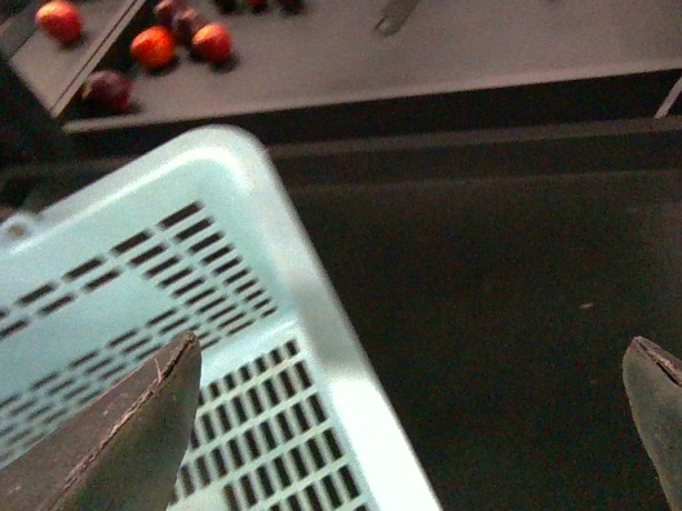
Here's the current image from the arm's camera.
> Give me the side offset to the basket at 186,239, measured from the fingertips.
left: 0.113 m
> Determine the axial distance between the fingertips and the basket at 186,239.
0.178 m
